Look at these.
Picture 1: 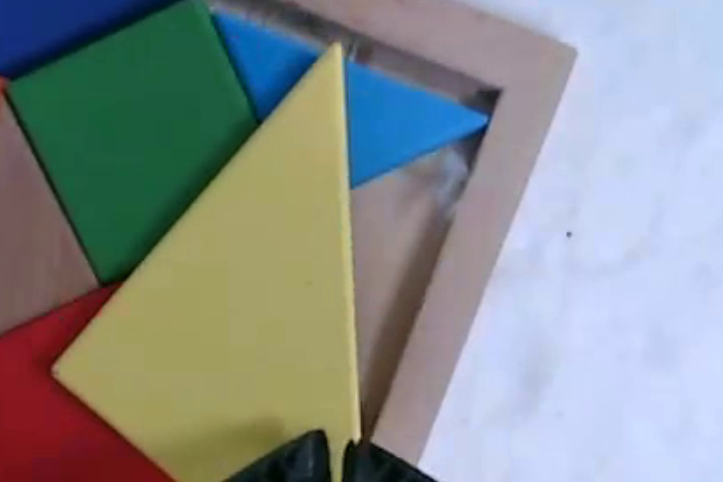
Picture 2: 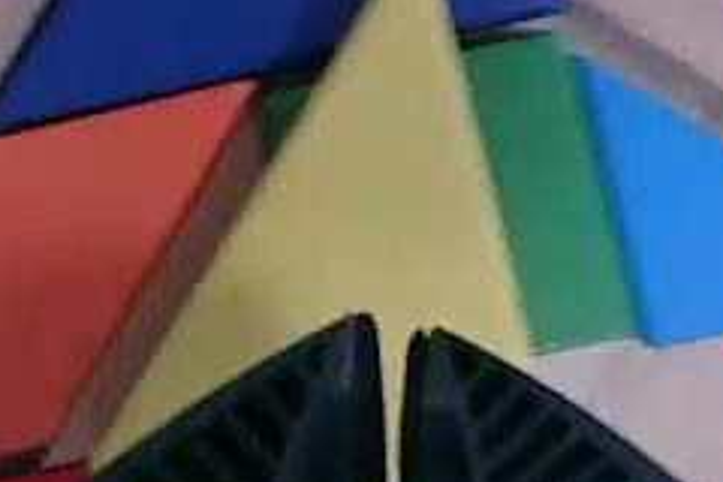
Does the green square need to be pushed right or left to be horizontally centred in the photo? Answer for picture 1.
right
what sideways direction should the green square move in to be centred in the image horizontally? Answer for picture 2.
left
